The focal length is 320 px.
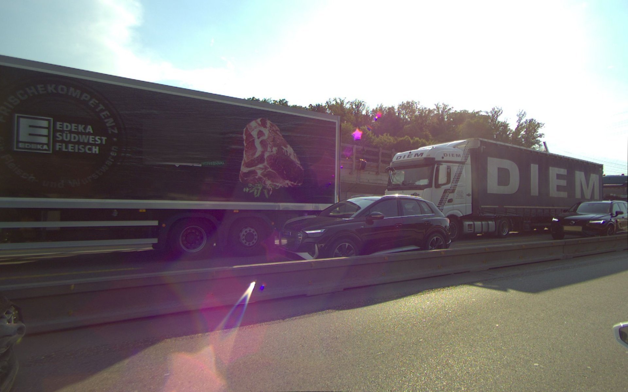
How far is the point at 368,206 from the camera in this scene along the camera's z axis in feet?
28.9

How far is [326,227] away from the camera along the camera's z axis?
6512mm

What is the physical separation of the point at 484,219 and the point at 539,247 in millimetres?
5183

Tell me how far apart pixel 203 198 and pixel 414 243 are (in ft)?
16.5

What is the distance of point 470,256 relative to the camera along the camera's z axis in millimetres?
7119

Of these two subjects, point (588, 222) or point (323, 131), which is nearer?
point (323, 131)

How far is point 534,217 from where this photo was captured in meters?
17.1

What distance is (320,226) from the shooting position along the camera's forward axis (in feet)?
21.3

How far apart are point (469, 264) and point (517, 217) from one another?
10.8 m

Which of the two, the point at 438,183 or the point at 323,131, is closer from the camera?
the point at 323,131

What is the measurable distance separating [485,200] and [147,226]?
12.7 meters

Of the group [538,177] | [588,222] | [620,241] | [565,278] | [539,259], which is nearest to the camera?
[565,278]

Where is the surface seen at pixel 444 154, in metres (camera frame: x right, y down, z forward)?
(4.94, -1.63, 12.38)

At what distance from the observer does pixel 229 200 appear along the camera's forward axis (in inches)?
310

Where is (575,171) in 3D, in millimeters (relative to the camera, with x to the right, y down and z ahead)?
(15002, -1507, 18624)

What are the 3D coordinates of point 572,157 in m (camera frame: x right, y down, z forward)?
(14.53, -2.23, 18.28)

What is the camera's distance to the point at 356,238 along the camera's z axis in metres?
6.61

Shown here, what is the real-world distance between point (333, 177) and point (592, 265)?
665 cm

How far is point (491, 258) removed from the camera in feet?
24.6

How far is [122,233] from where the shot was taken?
8279 millimetres

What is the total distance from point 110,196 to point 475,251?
7944mm

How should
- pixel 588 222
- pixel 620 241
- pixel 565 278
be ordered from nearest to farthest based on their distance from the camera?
pixel 565 278 < pixel 620 241 < pixel 588 222

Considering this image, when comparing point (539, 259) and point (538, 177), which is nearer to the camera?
point (539, 259)
